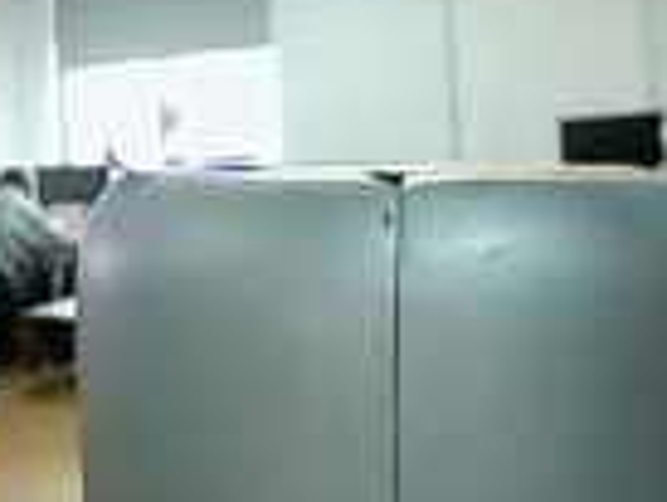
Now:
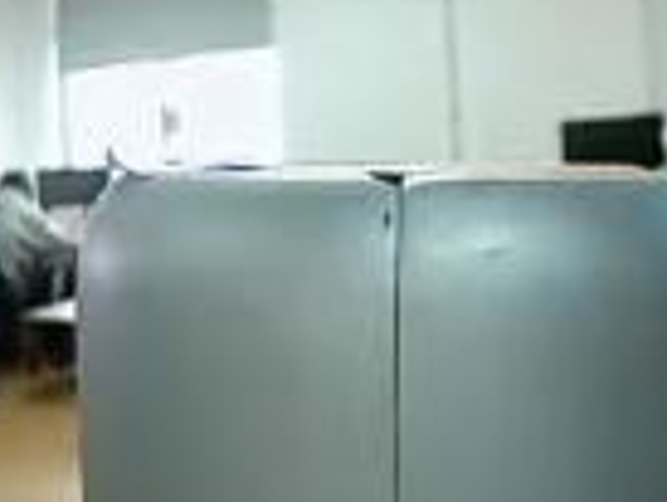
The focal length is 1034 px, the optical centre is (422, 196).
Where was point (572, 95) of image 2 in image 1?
[570, 94]
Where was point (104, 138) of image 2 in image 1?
[104, 137]
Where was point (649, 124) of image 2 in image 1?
[648, 122]
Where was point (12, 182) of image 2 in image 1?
[11, 180]
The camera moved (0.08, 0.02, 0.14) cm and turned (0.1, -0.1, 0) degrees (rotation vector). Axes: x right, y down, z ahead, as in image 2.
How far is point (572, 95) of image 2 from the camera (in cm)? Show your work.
Same point in image 1: (570, 94)
Lens distortion: small
Without the rotation = (570, 94) rotated by (-0.1, 0.1, 0) degrees = (572, 96)
Shift in y = 96 − 95 = 1 px, too small to triangulate
Depth ≈ 503.7 cm
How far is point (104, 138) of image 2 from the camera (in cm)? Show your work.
Same point in image 1: (104, 137)
Lens distortion: too large to triangulate
Depth ≈ 540.3 cm
